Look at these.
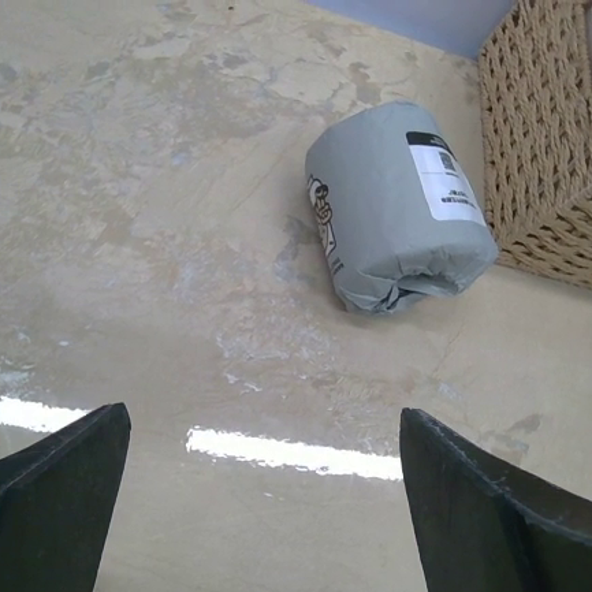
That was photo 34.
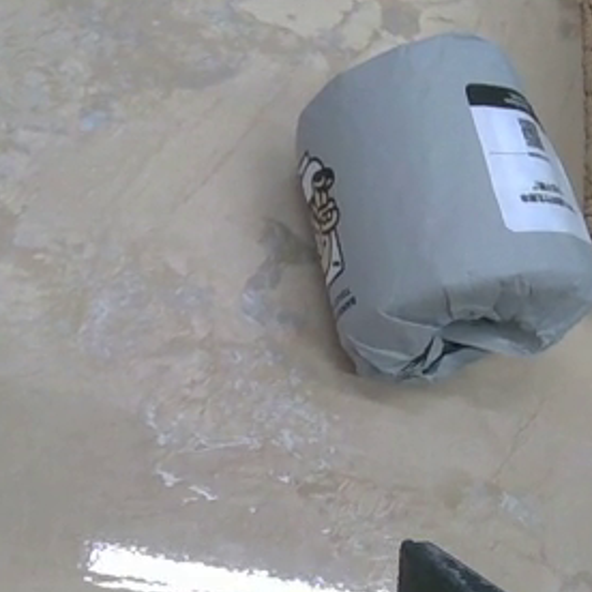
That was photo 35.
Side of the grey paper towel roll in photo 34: right.
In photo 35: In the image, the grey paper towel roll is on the right.
